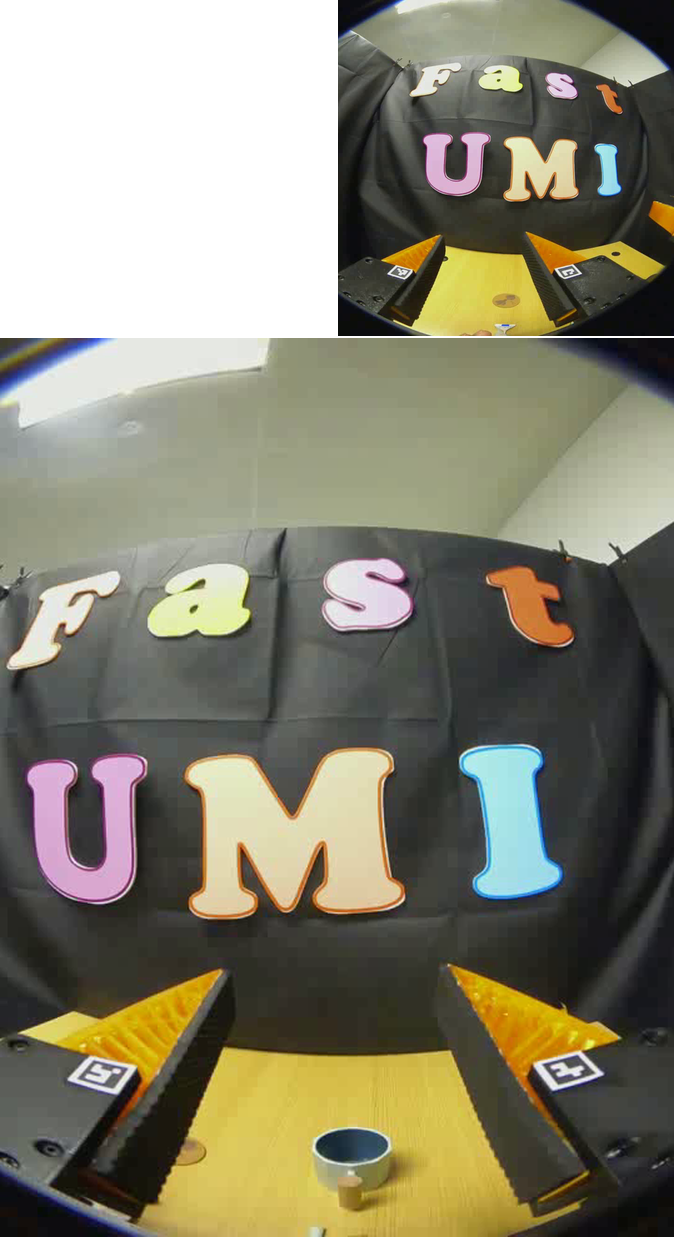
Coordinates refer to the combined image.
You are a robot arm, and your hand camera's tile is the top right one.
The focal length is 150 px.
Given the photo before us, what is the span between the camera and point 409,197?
554 mm

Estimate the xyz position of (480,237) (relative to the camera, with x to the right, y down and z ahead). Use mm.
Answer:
(-103, 349, 590)

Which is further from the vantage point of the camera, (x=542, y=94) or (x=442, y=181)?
(x=542, y=94)

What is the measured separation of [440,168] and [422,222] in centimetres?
30.9

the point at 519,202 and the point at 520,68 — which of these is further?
the point at 520,68

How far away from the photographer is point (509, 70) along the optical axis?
27.56 inches

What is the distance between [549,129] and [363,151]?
937 millimetres

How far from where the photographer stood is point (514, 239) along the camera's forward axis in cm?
60.2

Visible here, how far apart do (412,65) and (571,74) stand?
110.9cm

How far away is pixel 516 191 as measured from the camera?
60.5 centimetres

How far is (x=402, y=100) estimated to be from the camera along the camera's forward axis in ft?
1.985

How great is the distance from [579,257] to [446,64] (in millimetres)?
1117

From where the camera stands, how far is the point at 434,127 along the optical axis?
60.0 cm

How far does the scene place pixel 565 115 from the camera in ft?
2.216

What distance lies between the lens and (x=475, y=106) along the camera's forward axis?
0.640 meters

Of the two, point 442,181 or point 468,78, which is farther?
point 468,78

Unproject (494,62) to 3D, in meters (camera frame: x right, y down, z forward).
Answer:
(-0.035, -0.750, 0.710)
